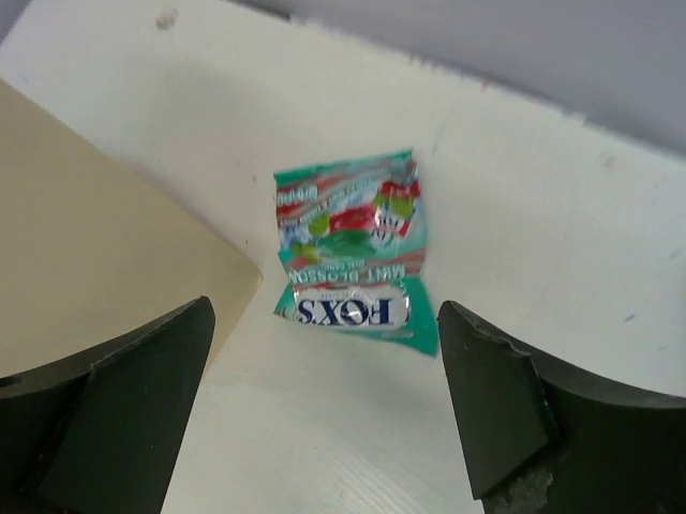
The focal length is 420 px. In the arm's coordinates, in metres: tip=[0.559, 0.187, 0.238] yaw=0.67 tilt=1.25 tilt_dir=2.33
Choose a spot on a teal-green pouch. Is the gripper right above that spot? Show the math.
Teal-green pouch: pixel (351, 222)
Going straight down, the gripper lands at: (401, 367)
Gap right in the image ≈ -0.032 m
Gap up in the image ≈ 0.114 m
Image right, in the arm's axes = (cos(yaw), sin(yaw)) = (cos(0.67), sin(0.67)) = (0.784, 0.621)
Image up, in the arm's axes = (-sin(yaw), cos(yaw)) = (-0.621, 0.784)
Move = gap right × image right + gap up × image up = -0.032 × (0.784, 0.621) + 0.114 × (-0.621, 0.784) = (-0.096, 0.070) m
Goal = tip + move = (0.559, 0.187) + (-0.096, 0.070) = (0.463, 0.257) m
Distance to move = √((-0.096)² + 0.070²) = 0.119 m
Lined up (within 0.02 m)? 0.119 ≥ 0.02, so no
